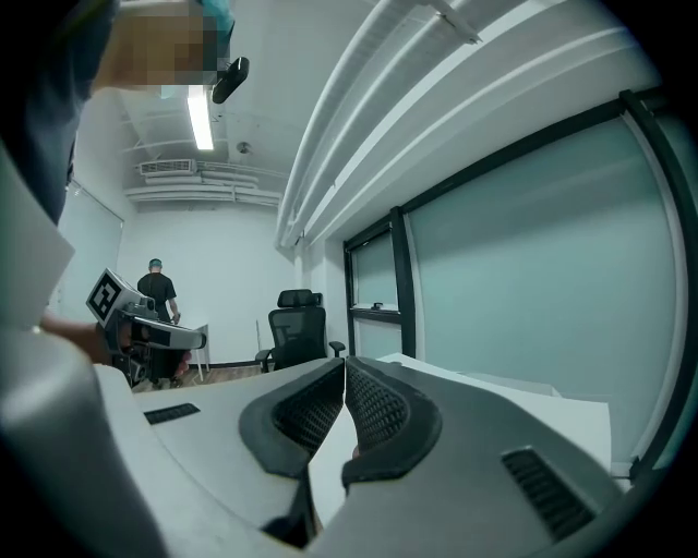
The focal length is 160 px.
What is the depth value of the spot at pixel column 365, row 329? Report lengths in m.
1.89 m

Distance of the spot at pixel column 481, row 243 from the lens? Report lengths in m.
0.80 m

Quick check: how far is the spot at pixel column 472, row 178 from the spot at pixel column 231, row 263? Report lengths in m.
3.17 m

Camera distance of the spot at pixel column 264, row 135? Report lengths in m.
1.81 m

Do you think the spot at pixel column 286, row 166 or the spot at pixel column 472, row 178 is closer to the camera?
the spot at pixel column 472, row 178

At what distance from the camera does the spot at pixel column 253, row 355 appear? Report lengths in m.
2.37 m

